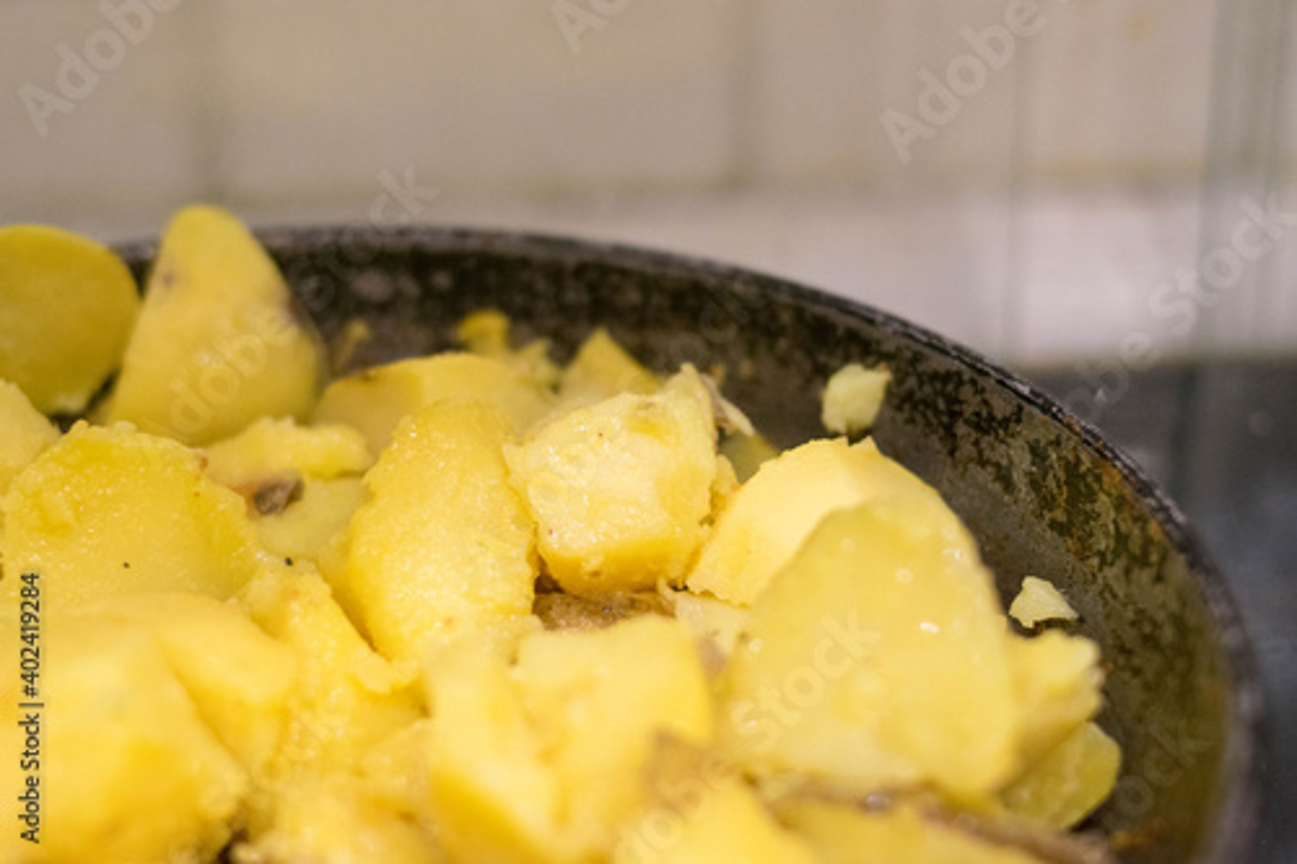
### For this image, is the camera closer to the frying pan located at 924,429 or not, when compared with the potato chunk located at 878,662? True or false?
False.

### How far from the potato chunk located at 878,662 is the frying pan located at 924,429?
Roughly 8.5 cm.

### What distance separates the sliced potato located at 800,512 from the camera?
Roughly 34.1 cm.

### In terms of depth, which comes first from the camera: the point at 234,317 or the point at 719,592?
The point at 719,592.

